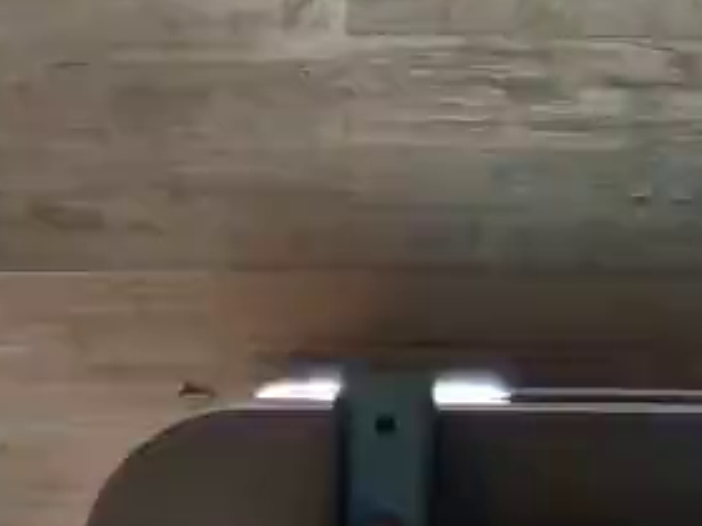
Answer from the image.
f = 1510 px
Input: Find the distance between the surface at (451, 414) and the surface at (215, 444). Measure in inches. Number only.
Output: 4.1
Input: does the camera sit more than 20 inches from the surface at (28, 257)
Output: yes
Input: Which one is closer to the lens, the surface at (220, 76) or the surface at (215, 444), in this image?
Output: surface at (215, 444)
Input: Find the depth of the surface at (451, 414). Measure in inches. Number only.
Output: 26.4
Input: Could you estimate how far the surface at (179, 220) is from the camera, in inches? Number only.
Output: 40.1
